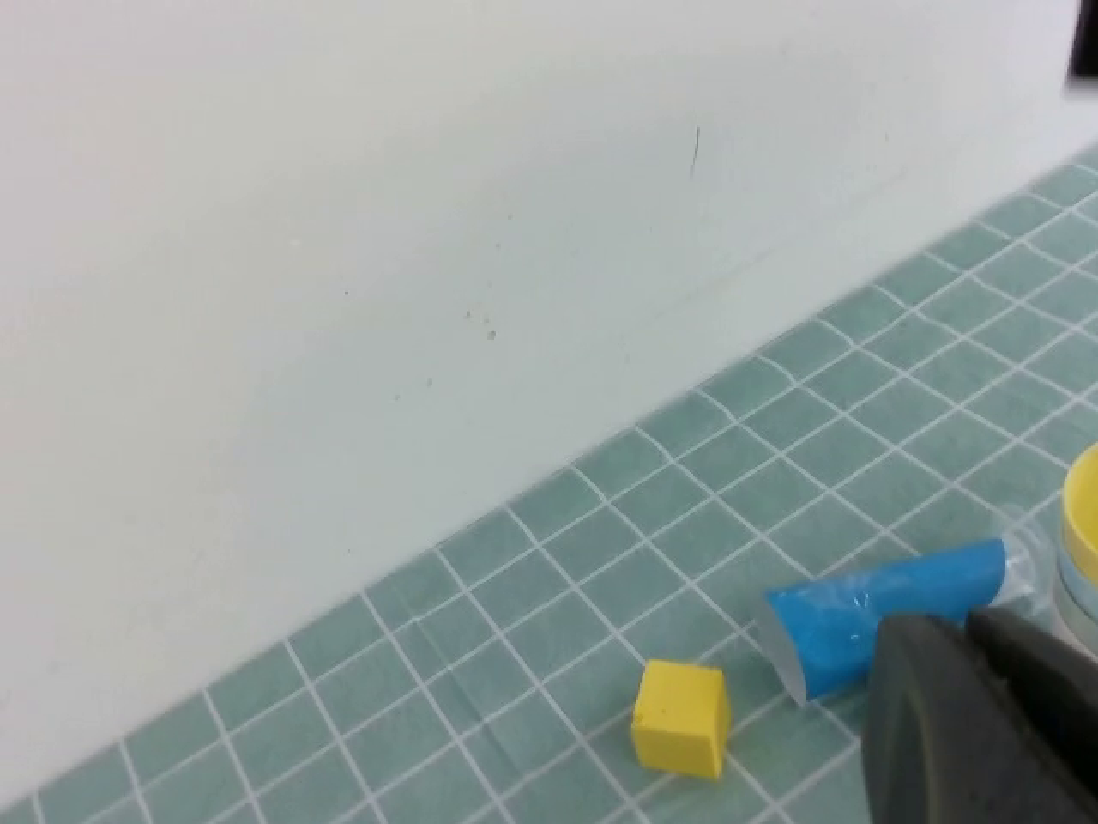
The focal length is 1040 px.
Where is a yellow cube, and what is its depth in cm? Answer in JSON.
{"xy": [680, 711], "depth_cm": 45.6}
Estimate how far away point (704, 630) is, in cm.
53.0
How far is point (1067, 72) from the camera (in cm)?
73.0
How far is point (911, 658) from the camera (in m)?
0.10
